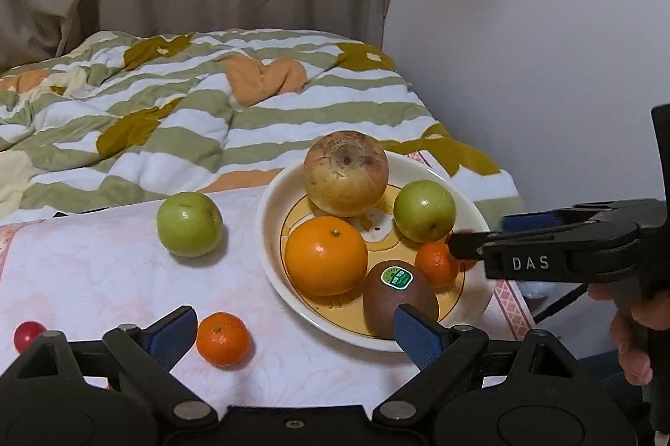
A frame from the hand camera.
If a scanner read this picture from top to bottom, which of the green apple or the mandarin at (222,338) would get scanned last? -> the mandarin
Which of the green apple or the mandarin at (222,338) survives longer if the picture is cropped downward from its top? -> the mandarin
